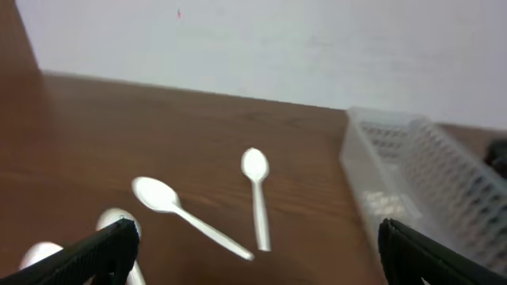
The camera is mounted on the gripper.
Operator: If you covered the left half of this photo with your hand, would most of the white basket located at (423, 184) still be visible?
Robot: yes
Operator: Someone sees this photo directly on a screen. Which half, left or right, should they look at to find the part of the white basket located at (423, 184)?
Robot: right
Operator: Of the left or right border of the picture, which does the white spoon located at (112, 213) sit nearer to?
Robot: left
